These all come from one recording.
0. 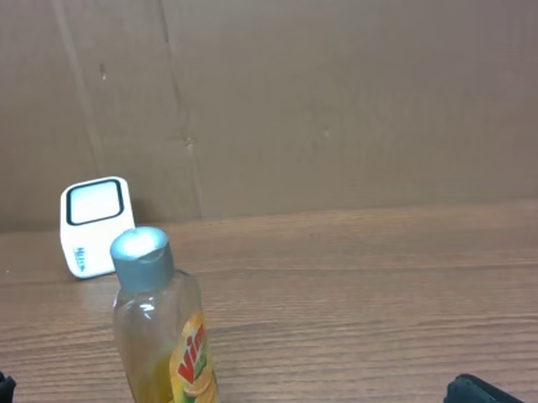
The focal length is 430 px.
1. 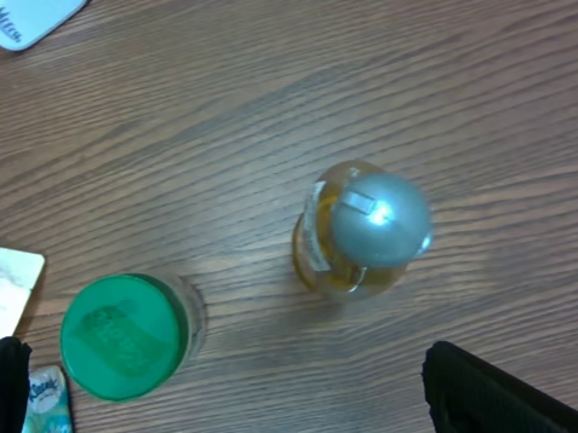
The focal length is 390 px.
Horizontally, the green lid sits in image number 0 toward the left.
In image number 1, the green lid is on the left.
